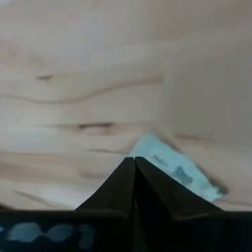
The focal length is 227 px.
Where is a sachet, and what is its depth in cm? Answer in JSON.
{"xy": [143, 148], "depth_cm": 13.2}
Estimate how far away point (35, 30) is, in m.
0.12
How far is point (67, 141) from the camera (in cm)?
16.7
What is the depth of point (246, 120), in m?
0.10
